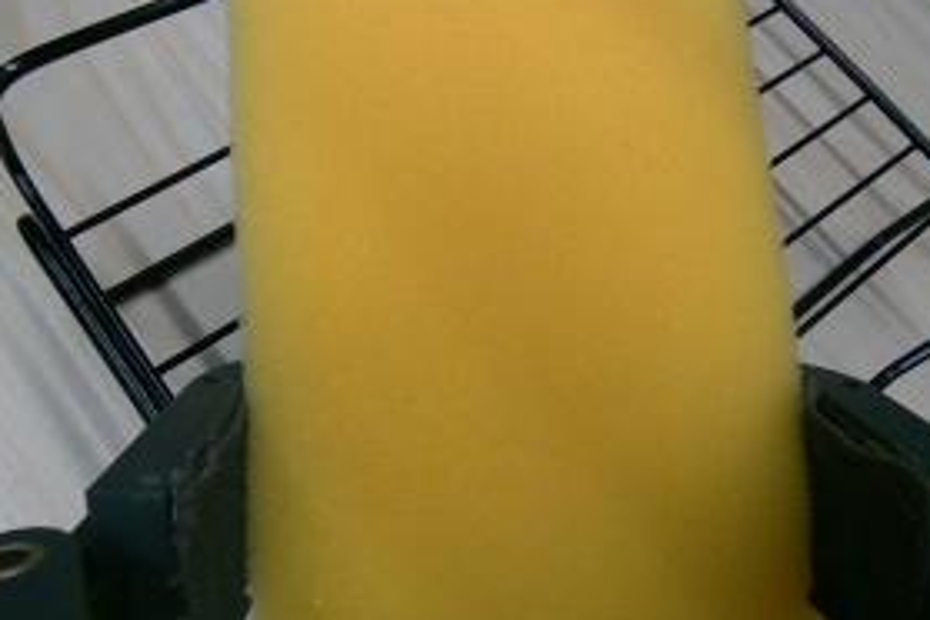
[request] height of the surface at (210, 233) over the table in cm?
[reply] The surface at (210, 233) is 0.0 cm above the table.
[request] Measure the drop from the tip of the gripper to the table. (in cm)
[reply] The tool tip's height over the table is 6.5 cm.
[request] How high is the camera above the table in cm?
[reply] The camera is 16.9 cm above the table.
